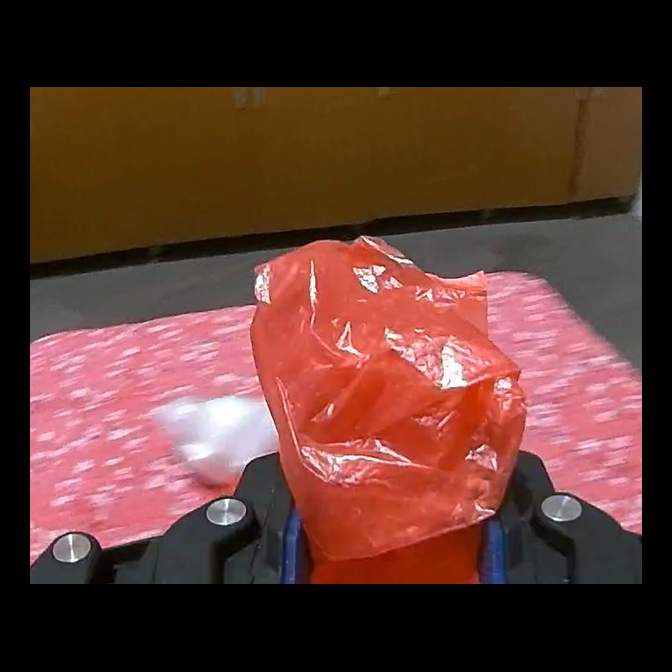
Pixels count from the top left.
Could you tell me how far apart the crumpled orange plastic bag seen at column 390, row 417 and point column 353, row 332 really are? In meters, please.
Approximately 0.018 m.

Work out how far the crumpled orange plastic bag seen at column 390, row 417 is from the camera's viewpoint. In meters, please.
Approximately 0.085 m.

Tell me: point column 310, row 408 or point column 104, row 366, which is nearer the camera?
Point column 310, row 408.

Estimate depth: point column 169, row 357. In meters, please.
Approximately 0.452 m.

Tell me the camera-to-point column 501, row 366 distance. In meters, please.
Approximately 0.088 m.

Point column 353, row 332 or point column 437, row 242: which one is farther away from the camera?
Point column 437, row 242.

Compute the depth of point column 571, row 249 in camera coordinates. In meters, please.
Approximately 1.685 m.

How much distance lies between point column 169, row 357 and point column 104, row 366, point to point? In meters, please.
Approximately 0.063 m.

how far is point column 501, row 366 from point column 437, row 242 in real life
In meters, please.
Approximately 1.726 m.

